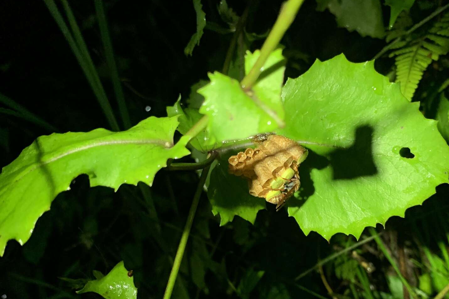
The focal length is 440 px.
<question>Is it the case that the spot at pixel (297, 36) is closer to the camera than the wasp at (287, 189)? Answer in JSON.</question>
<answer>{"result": false}</answer>
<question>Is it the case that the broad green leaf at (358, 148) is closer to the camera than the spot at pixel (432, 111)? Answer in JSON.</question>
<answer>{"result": true}</answer>
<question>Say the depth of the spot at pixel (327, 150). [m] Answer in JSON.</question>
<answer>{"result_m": 0.199}</answer>
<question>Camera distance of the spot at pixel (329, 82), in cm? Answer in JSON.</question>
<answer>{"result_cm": 18.9}</answer>
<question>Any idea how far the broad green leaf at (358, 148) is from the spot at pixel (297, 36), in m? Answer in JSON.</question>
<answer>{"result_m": 0.121}</answer>
